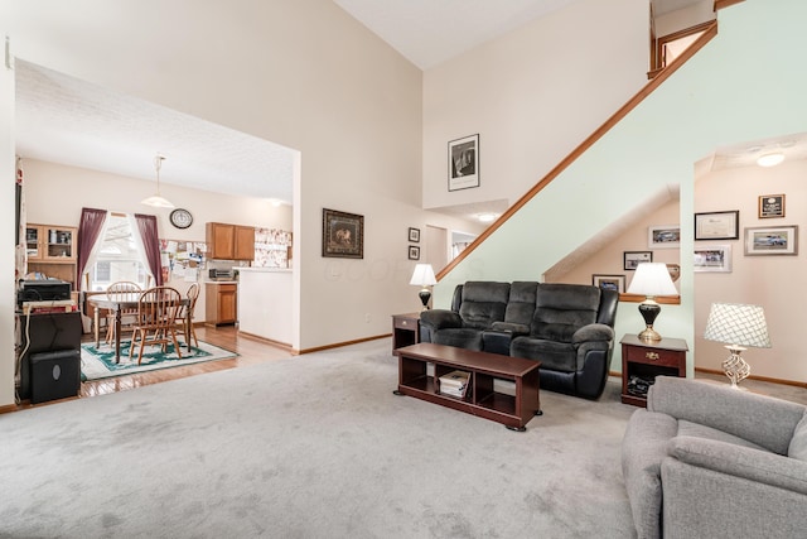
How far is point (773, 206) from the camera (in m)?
3.604
